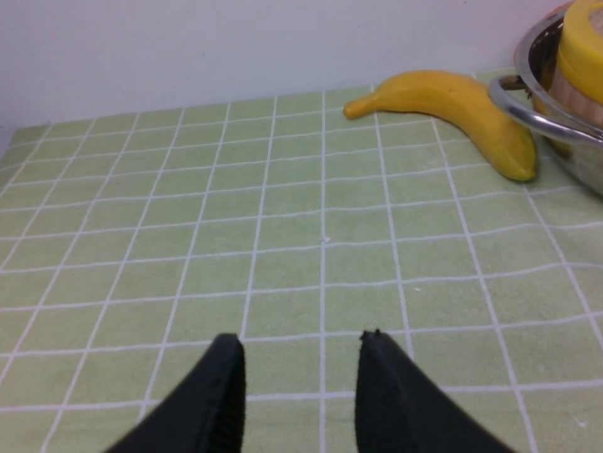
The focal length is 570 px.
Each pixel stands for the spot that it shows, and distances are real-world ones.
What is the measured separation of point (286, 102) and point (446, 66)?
0.155m

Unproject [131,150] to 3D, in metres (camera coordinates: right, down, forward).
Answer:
(-0.156, -0.069, 0.518)

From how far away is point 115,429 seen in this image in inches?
11.55

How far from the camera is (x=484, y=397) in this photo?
0.278 metres

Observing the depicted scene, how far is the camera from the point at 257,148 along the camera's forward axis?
49.1cm

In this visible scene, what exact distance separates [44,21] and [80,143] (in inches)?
4.37

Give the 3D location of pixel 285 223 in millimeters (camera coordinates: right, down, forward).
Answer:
(-12, -2, 406)

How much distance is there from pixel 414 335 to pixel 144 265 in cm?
19.2

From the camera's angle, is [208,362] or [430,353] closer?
[208,362]

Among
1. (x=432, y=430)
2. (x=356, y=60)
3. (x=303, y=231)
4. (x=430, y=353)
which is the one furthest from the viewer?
(x=356, y=60)

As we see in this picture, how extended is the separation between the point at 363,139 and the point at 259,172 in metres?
0.092

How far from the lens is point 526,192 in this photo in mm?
395

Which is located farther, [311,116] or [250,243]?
[311,116]

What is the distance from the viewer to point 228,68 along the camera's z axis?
53.7 cm

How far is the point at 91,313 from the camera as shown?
1.194 ft

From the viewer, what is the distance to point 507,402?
0.910 feet

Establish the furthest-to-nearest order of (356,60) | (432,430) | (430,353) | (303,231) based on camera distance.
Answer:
(356,60), (303,231), (430,353), (432,430)

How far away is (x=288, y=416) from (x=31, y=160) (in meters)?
0.383

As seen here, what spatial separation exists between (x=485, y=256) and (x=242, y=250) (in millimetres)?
158

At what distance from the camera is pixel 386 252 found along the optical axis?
367 mm

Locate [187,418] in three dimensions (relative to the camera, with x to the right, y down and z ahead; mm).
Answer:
(-16, 28, 81)

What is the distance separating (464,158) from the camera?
436 mm

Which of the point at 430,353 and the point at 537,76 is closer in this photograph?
the point at 430,353
